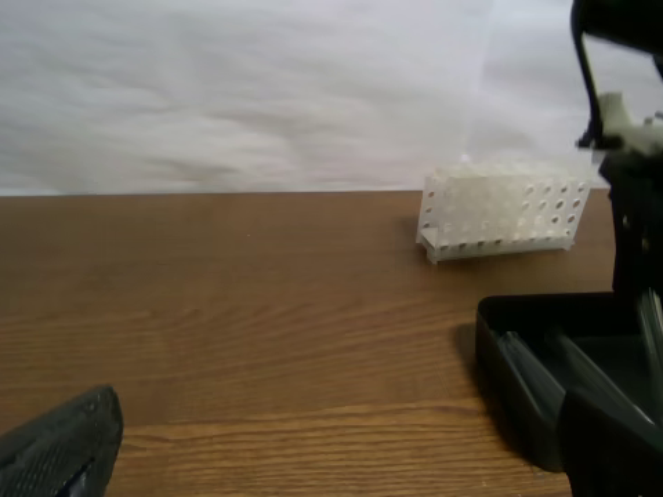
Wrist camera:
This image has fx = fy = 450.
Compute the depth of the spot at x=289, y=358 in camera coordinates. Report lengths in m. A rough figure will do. 0.35 m
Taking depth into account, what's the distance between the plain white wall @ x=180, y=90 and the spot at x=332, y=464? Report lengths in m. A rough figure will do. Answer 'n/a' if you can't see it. 0.47 m
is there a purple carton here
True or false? false
